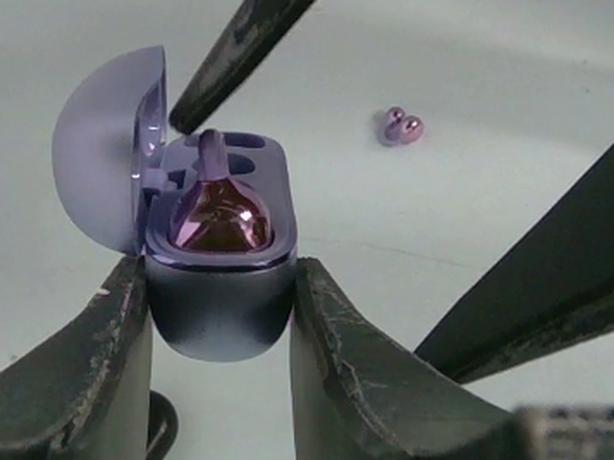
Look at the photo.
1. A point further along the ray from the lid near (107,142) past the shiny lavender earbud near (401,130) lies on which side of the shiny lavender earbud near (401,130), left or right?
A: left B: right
B
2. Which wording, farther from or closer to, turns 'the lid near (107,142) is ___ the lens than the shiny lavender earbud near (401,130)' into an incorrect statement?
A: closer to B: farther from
B
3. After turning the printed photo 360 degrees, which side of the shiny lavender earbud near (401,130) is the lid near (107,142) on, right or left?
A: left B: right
A
